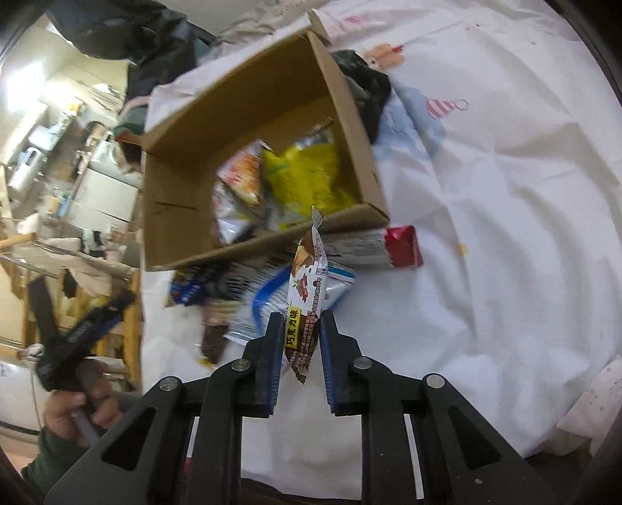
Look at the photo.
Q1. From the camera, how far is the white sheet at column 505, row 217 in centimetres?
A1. 14.6

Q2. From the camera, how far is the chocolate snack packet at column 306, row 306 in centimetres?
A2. 11.3

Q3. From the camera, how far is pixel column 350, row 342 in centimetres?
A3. 9.3

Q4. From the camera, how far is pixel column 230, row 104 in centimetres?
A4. 23.9

